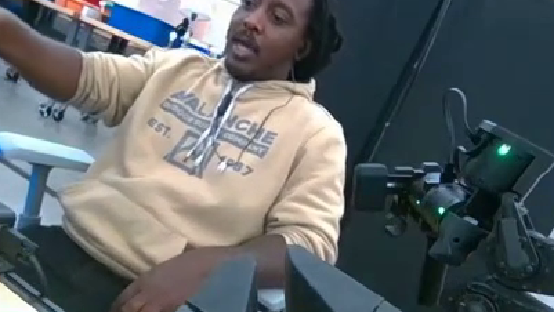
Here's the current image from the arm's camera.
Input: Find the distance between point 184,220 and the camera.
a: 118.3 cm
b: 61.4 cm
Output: b
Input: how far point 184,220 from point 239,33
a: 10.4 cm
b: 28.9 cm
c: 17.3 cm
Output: b
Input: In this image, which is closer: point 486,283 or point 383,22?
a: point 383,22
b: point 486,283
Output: b
